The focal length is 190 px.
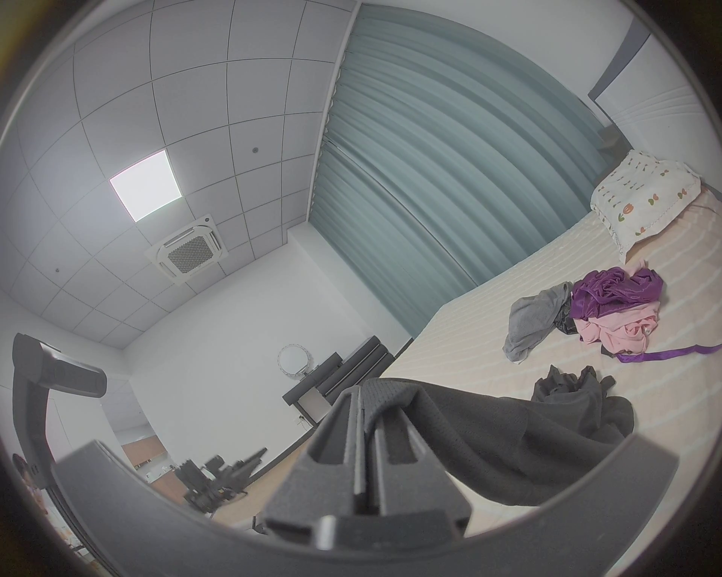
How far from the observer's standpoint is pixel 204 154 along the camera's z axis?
1303 mm

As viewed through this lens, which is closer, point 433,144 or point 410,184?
point 433,144

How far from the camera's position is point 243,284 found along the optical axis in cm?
306.5

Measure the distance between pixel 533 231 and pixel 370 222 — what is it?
1.795 m

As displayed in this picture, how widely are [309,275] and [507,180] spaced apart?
3.121m

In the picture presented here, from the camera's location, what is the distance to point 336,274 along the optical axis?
3.249 metres

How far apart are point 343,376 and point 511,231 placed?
8.701 ft

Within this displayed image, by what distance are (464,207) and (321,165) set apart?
2.013m

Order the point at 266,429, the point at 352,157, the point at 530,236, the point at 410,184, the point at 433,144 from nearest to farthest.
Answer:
the point at 530,236 → the point at 433,144 → the point at 410,184 → the point at 352,157 → the point at 266,429

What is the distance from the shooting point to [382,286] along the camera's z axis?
2.978 metres

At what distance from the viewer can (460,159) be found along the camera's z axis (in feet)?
4.195

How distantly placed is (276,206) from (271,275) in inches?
47.28

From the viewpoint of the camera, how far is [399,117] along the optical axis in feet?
4.524

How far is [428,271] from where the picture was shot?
218.3 centimetres

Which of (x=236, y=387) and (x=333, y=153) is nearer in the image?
(x=333, y=153)

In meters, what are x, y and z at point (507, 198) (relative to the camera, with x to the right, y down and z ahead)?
(1.131, -0.692, 1.194)

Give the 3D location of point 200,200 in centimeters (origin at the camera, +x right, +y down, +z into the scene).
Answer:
(-175.9, -97.1, 165.7)

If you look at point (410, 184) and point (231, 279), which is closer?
point (410, 184)

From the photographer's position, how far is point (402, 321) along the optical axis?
10.233ft

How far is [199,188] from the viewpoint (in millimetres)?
1533

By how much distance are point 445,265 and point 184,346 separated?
3.946m

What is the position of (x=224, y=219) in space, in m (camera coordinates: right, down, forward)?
(-1.749, -0.897, 2.113)

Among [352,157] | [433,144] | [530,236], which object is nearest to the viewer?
[530,236]
